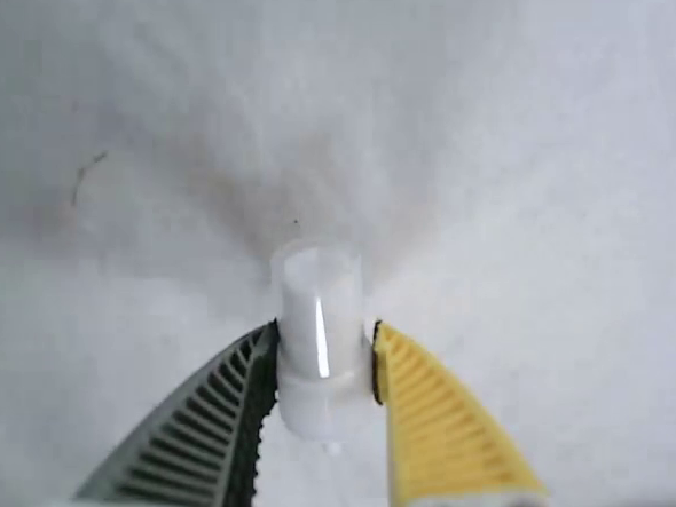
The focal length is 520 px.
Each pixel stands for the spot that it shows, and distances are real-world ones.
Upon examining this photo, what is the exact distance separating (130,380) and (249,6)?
111mm

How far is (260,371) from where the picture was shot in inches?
4.36

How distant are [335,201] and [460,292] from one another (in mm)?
43

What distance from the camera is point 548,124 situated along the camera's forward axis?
0.117m

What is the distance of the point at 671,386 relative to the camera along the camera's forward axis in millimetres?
155

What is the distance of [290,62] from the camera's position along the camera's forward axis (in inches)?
4.37

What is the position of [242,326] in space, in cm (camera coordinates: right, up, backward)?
(-2.7, -2.1, -14.5)

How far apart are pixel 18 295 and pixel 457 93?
0.125m

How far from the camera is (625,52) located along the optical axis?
109 mm

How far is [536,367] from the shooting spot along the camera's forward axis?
15.2cm

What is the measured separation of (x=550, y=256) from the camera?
0.133 metres

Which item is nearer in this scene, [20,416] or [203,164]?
[203,164]

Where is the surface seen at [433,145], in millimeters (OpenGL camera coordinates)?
(22, 25, -119)

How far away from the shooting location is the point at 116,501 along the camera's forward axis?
0.249 feet

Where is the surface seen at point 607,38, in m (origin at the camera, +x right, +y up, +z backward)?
(0.056, 0.044, -0.108)

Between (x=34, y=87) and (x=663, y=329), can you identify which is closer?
(x=34, y=87)

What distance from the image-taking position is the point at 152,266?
0.136 m

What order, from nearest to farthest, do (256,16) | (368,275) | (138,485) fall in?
(138,485) → (256,16) → (368,275)

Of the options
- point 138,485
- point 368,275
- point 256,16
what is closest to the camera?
point 138,485

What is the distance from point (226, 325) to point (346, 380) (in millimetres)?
45

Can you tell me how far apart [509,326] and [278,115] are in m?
0.085

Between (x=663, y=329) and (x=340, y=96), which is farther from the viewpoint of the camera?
(x=663, y=329)

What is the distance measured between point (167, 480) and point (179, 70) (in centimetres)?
8.1
